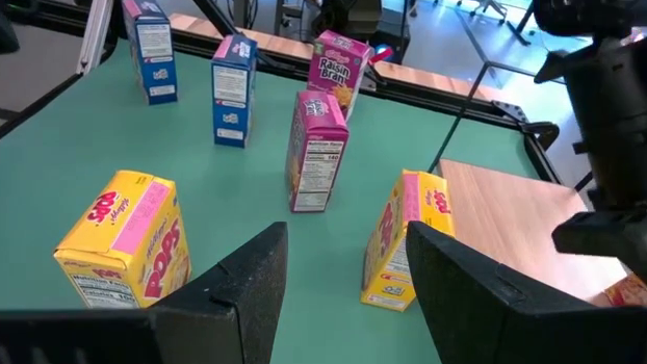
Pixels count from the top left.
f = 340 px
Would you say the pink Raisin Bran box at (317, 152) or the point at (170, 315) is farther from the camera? The pink Raisin Bran box at (317, 152) is further.
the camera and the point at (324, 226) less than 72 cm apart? Yes
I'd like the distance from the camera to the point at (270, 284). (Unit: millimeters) Its depth is about 83 mm.
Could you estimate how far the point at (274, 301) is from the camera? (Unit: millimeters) 86 mm from the camera.
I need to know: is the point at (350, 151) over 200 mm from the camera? Yes
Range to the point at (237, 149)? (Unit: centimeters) Roughly 45.8 cm.
